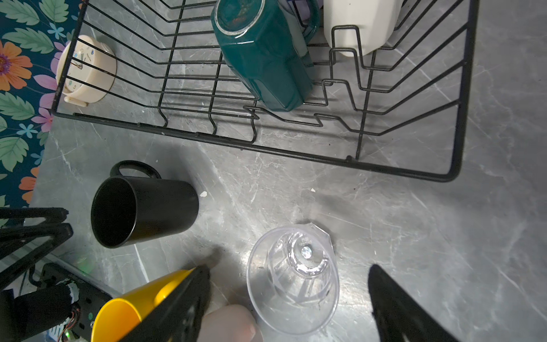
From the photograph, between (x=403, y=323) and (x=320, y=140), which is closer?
(x=403, y=323)

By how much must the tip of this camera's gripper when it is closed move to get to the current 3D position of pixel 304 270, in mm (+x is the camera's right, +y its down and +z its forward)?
(24, 76, 151)

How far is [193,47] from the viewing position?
0.35 metres

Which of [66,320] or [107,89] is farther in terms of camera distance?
[107,89]

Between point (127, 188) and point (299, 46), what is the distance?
277 millimetres

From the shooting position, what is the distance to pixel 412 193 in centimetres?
22.4

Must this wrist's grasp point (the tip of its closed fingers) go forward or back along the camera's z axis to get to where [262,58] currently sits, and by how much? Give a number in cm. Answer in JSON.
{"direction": "forward", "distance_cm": 7.3}

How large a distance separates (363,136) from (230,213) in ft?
0.70

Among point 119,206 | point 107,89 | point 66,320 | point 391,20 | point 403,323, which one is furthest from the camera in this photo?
point 107,89

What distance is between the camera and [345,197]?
245mm

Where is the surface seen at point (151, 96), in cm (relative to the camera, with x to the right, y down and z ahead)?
(-26.3, -12.4, 37.1)

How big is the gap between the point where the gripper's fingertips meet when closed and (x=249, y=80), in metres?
0.16

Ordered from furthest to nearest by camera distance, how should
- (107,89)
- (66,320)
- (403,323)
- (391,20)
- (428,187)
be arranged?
(107,89)
(66,320)
(428,187)
(391,20)
(403,323)

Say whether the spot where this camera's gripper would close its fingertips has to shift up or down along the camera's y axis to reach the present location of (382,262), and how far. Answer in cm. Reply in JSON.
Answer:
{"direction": "down", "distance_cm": 5.7}

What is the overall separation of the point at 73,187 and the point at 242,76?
0.48 metres

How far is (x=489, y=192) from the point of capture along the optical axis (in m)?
0.20

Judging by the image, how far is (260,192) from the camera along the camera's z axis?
11.01 inches

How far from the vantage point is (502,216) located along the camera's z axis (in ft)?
0.65

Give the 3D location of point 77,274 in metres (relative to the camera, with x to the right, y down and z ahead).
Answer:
(-0.405, 0.197, 0.371)

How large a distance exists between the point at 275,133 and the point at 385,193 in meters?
0.16

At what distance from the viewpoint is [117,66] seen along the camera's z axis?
16.31 inches

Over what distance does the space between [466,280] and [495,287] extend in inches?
0.94

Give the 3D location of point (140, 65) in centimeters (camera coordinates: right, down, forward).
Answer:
(-30.0, -19.0, 39.2)

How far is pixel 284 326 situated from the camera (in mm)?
166

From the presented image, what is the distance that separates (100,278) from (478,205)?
1.920ft

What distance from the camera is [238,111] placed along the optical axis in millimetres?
306

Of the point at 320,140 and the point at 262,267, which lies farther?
the point at 320,140
